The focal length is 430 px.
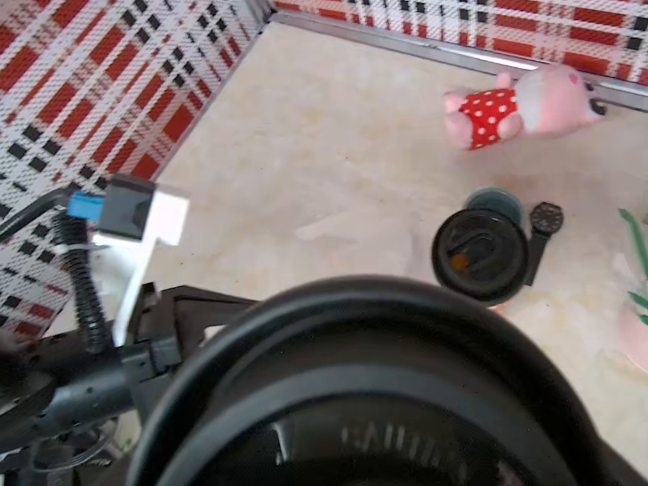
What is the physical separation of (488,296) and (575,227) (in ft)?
0.824

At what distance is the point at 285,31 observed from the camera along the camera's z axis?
0.840 meters

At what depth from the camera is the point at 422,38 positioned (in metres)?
0.756

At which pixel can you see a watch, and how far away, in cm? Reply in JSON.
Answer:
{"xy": [545, 225], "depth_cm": 53.3}

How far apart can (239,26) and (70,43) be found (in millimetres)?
344

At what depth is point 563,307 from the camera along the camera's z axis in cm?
50.0

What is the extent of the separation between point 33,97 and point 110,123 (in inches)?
4.73

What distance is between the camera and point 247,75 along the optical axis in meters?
0.824

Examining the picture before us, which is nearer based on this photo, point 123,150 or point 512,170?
point 512,170

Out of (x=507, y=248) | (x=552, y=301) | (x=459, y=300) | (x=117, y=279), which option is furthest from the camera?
(x=552, y=301)

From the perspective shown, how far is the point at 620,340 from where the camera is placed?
1.532 feet

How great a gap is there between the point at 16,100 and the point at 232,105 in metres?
0.315

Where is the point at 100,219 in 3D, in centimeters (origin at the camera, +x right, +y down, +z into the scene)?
(-12.7, -1.3, 25.9)

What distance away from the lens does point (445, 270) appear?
1.251 feet

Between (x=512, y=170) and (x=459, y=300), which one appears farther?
(x=512, y=170)

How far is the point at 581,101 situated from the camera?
51.6 centimetres

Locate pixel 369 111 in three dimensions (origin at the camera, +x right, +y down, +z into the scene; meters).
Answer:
(0.078, -0.204, 0.701)

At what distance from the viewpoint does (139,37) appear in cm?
73.9
